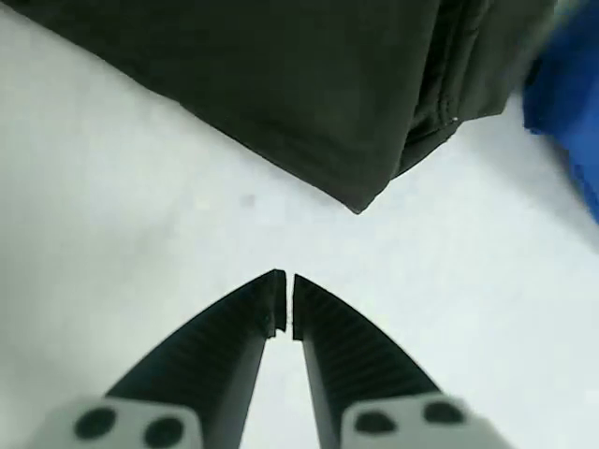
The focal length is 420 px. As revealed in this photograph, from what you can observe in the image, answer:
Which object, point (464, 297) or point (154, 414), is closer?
point (154, 414)

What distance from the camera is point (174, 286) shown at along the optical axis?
0.628 ft

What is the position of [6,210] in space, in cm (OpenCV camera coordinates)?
(-12.7, -0.6, 17.7)

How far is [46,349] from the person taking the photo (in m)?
0.198

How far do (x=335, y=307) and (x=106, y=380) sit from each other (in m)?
0.149

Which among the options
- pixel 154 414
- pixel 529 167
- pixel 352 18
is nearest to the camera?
pixel 154 414

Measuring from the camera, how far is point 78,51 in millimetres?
161

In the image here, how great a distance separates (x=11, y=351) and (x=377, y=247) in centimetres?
17.7

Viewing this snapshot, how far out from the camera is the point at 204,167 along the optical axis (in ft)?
0.577

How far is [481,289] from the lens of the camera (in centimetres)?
19.9

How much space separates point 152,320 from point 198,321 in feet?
0.338

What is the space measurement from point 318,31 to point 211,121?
0.053 metres

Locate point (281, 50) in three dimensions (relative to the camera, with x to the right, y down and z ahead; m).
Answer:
(-0.011, -0.065, 0.159)

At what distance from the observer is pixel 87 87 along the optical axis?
16.5cm

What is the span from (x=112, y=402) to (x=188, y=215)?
11.4 cm

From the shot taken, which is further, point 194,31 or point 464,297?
point 464,297

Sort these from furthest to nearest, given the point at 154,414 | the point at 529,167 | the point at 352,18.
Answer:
the point at 529,167 > the point at 352,18 > the point at 154,414

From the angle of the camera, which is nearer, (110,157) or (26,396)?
(110,157)

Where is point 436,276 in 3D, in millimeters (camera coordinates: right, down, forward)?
(59, 24, 196)

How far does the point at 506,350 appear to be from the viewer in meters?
0.210

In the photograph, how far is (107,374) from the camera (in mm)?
204

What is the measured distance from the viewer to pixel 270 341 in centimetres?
20.2

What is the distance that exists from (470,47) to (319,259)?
0.102m
